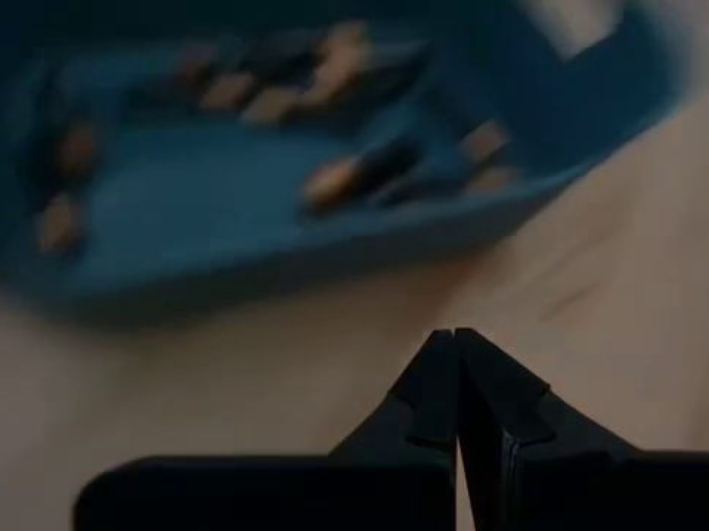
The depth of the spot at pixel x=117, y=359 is 148 mm.
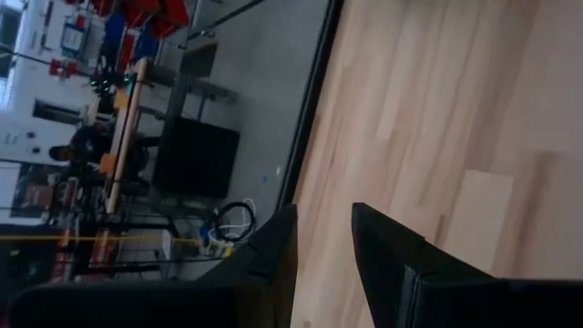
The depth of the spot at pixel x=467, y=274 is 58 mm.
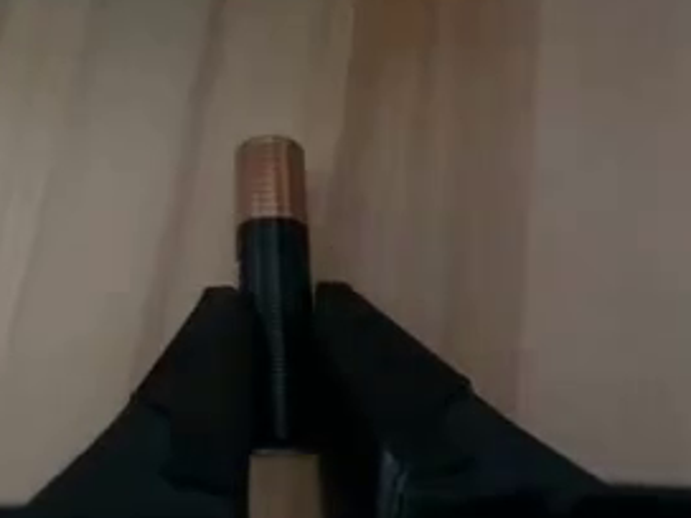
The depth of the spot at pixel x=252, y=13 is 132 mm.
